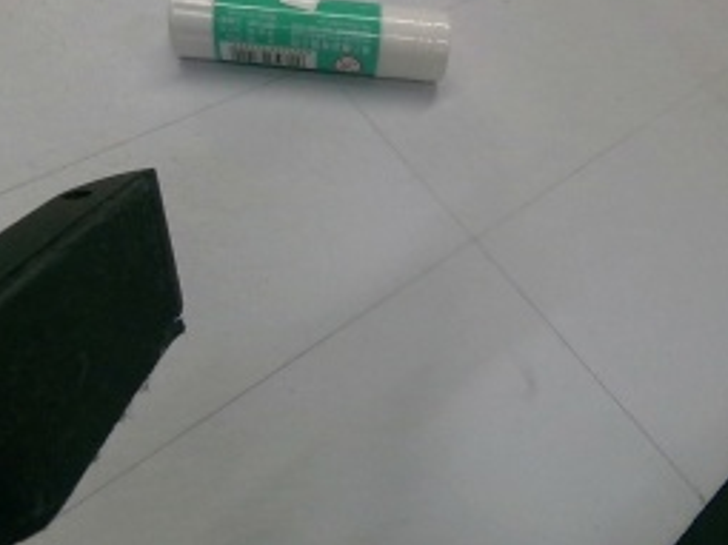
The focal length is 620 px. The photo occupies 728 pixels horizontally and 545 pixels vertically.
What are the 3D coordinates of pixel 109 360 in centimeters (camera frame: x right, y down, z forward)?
(-3.0, 1.1, 7.9)

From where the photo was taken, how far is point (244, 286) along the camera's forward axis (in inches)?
7.36

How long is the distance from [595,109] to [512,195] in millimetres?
61

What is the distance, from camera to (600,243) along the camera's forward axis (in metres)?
0.208

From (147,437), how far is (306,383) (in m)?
0.042

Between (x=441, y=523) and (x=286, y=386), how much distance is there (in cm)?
5.5

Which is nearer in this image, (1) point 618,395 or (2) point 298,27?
(1) point 618,395

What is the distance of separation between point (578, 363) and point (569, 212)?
0.057 meters

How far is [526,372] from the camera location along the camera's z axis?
0.183 metres

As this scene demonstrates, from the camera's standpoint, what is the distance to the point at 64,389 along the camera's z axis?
7.2 cm

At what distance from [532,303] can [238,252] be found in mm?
93

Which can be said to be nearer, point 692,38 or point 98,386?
point 98,386

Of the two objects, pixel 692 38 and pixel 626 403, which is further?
pixel 692 38

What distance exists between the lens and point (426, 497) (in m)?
0.164

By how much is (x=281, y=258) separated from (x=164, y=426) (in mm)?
57

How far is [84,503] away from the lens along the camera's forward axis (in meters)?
0.156

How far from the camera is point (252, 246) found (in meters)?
0.193

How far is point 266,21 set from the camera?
0.210 metres

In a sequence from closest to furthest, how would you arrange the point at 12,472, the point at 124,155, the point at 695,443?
the point at 12,472 → the point at 695,443 → the point at 124,155

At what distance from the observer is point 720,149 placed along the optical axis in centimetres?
23.6

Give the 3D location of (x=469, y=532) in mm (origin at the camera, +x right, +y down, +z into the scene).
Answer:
(28, 68, 162)

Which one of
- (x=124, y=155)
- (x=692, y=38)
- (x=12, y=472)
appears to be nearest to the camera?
(x=12, y=472)

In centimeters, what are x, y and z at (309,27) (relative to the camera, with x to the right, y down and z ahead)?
(-1.8, -8.4, 21.1)
